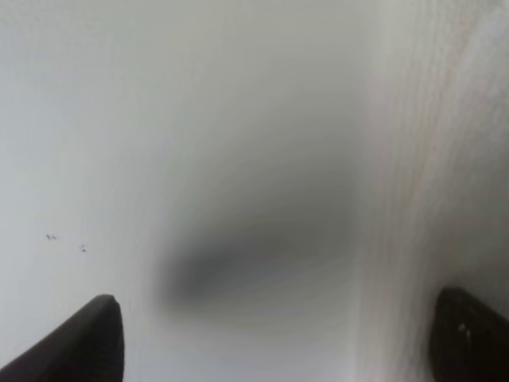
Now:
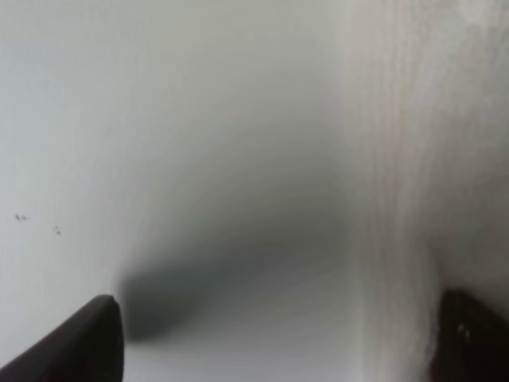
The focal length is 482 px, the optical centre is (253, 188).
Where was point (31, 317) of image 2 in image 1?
[56, 327]
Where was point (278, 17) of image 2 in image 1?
[277, 70]
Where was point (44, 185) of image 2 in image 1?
[75, 208]
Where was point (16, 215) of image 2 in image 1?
[47, 235]
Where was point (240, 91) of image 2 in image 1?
[245, 130]
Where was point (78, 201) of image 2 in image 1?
[103, 223]
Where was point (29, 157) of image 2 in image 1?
[63, 184]
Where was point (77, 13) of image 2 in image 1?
[110, 65]
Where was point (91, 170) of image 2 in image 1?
[116, 196]
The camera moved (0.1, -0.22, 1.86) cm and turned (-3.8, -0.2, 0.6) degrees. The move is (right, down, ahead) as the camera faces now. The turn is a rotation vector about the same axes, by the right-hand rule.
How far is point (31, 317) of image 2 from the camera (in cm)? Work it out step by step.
Match in image 1: (56, 327)
Lens distortion: small
With the camera's turn undone = (56, 327) rotated by (3.8, 0.2, -0.6) degrees = (63, 295)
Shift in x = 63 − 31 = 32 px
Pixels from centre = 63 − 253 = -190 px
Depth = (focal length × move right − pixels from centre × move ahead) ÷ shift = (482 × 0.1 − (-190) × 1.86) ÷ 32 = (48.2 − (-353.4)) ÷ 32 = 401.6 ÷ 32 = 12.6 cm
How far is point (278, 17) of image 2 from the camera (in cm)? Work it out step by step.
Match in image 1: (277, 70)
Lens distortion: small
With the camera's turn undone = (277, 70) rotated by (3.8, 0.2, -0.6) degrees = (278, 35)
Shift in y = 35 − 17 = 18 px
Pixels from centre = 35 − 188 = -153 px
Depth = (focal length × move down − pixels from centre × move ahead) ÷ shift = (482 × (-0.22) − (-153) × 1.86) ÷ 18 = (-106.04 − (-284.58)) ÷ 18 = 178.54 ÷ 18 = 9.9 cm
